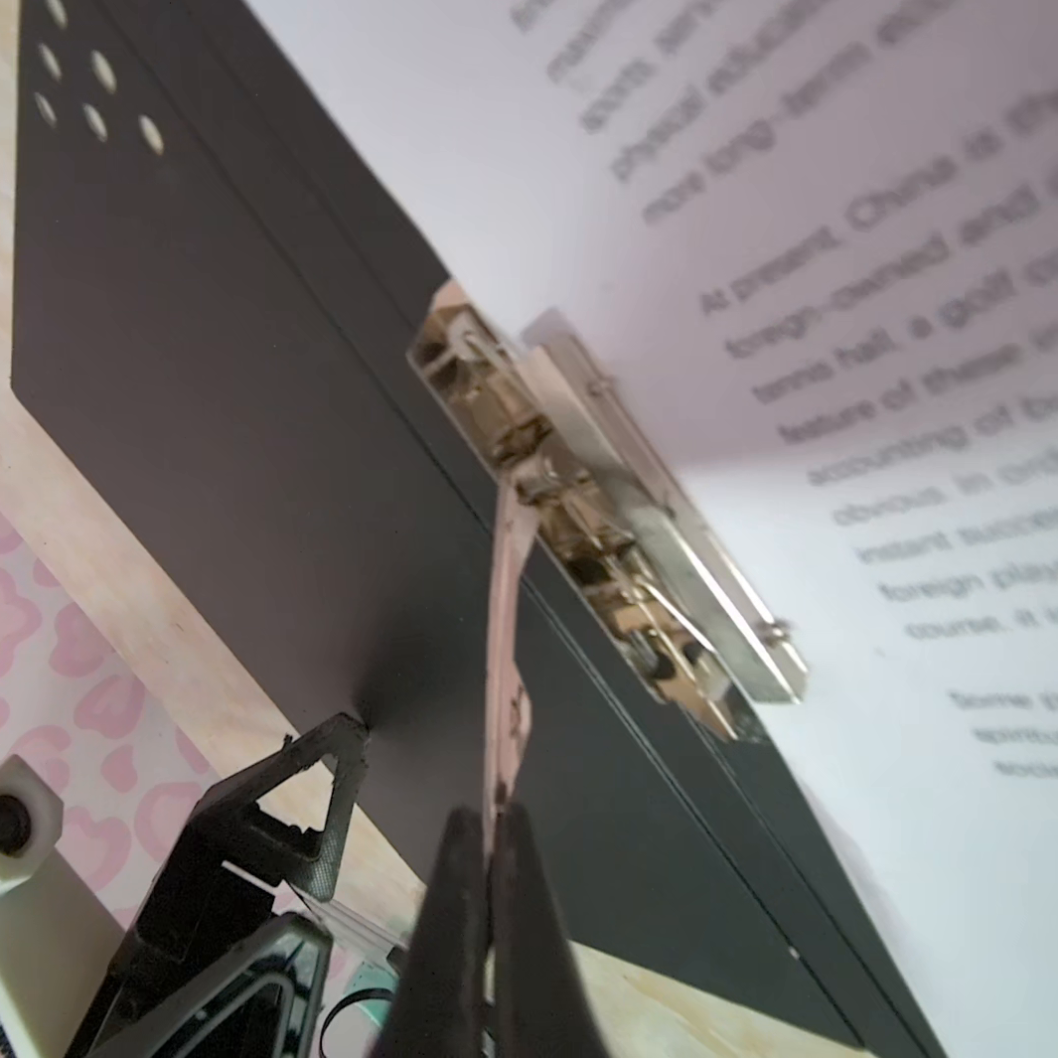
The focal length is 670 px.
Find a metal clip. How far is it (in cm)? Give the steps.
Position in the image: (536, 414)
Edges: (448, 286), (748, 700)
Apparent size = sqrt((748 - 448)**2 + (700 - 286)**2) = 511 px
True size ~ 8.7 cm
Distance = focal length * true size / apparent size = 670 * 8.7 / 511 = 11.4 cm
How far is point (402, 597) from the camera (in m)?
0.19
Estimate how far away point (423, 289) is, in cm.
11.4
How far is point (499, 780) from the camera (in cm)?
9.1
